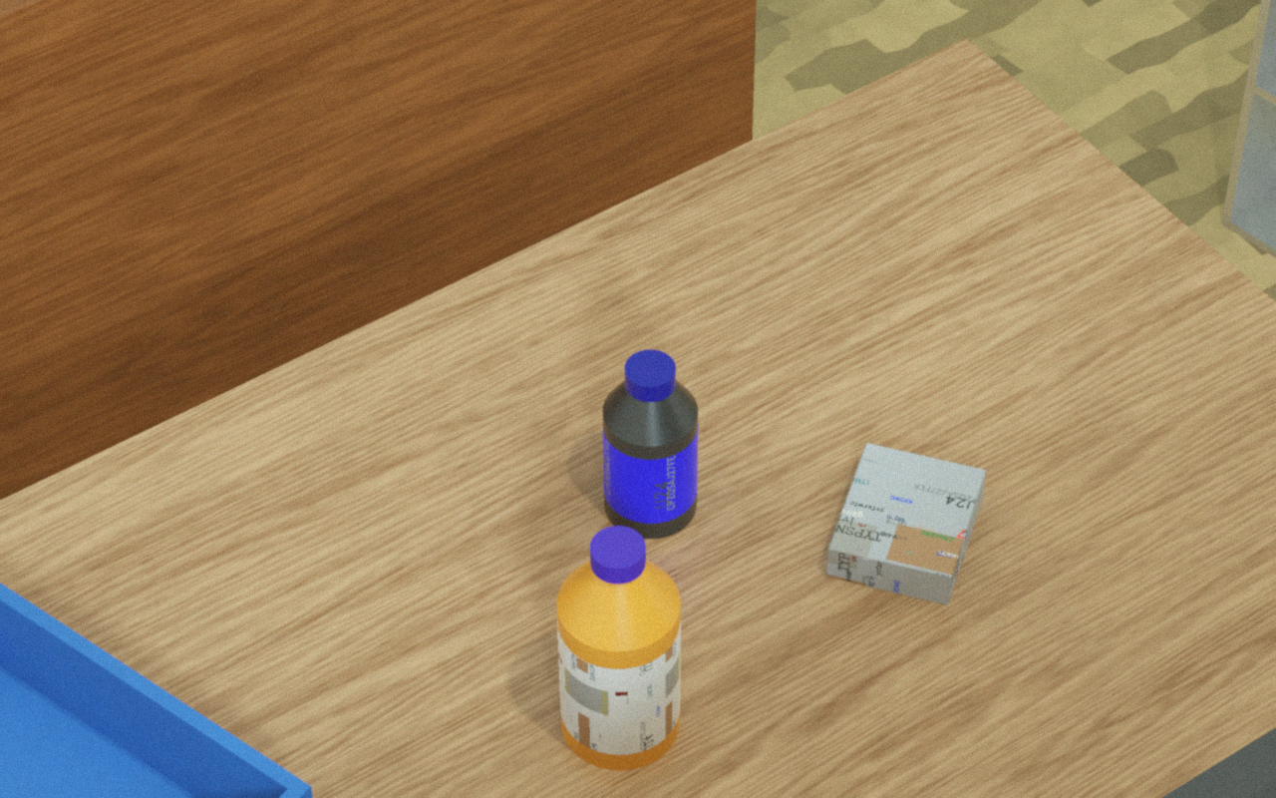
Query: Work out how far the bottle at pixel (650, 448) is from the camera's viewpoint.
Result: Approx. 1.83 metres.
Query: camera-to-surface at (1066, 125) minus camera-to-surface at (186, 748)?
Result: Approx. 0.41 metres.
Query: Guess how far the box at pixel (906, 524) is from the lens.
Result: Approx. 1.87 metres.
Query: Now determine: the surface at (107, 797) or the surface at (518, 270), which is farther from the camera?
Result: The surface at (518, 270).
Query: How far do you reckon the box at pixel (906, 524) is from the bottle at pixel (650, 448)?
Result: Approx. 0.16 metres.
Query: Tell me the distance from the viewpoint to the surface at (85, 516).
Result: Approx. 1.91 metres.
